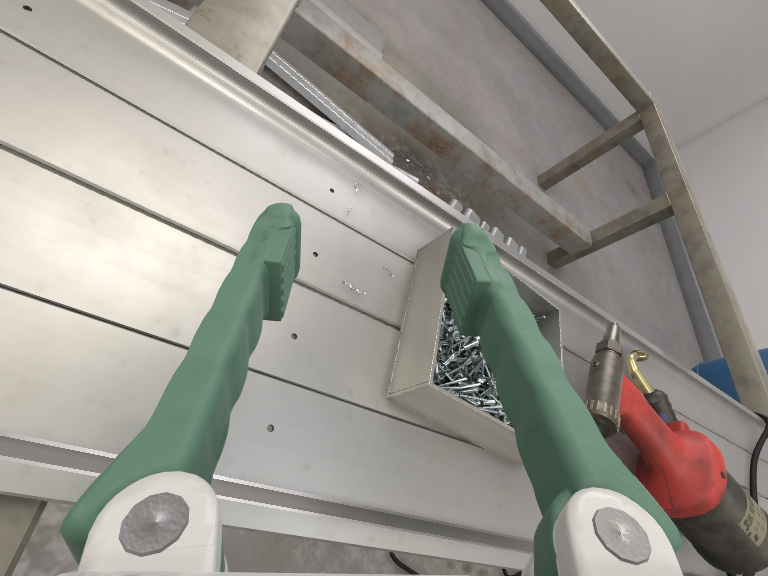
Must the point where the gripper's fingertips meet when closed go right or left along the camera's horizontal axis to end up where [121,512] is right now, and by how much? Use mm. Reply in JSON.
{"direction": "left", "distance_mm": 36}

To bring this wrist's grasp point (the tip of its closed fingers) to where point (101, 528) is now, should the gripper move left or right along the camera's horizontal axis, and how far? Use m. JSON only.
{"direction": "left", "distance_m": 0.037}

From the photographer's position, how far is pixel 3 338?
0.627 ft

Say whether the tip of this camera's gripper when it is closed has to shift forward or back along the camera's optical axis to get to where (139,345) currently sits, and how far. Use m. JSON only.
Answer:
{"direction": "forward", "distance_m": 0.047}

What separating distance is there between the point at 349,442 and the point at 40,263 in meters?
0.200

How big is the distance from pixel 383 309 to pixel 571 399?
0.797 ft

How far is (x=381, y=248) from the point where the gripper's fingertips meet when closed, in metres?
0.191

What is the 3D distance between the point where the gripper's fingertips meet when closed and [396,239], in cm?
20.9

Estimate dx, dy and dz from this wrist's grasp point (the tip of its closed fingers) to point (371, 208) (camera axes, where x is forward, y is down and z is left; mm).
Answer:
(202, -57, 7)

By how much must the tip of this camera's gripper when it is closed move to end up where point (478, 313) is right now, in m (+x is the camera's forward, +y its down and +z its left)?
(-0.027, 0.025, -0.038)

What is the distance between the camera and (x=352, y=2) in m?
1.565

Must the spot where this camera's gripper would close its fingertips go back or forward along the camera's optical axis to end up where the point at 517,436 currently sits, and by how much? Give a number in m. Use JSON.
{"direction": "back", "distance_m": 0.064}

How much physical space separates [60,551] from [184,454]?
69.3 cm

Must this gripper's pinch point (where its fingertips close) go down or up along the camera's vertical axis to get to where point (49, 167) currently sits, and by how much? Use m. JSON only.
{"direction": "up", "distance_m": 0.052}

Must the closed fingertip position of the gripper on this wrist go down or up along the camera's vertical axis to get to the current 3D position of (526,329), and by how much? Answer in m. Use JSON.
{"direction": "down", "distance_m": 0.028}

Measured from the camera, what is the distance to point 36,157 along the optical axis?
22.8 cm

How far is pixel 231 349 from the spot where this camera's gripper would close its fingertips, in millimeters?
86

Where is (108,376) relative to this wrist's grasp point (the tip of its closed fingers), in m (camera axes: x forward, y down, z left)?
(0.034, 0.060, 0.134)

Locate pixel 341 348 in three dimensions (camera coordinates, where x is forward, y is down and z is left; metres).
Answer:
(0.301, 0.044, 0.031)

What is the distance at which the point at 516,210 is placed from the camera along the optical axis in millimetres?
1464
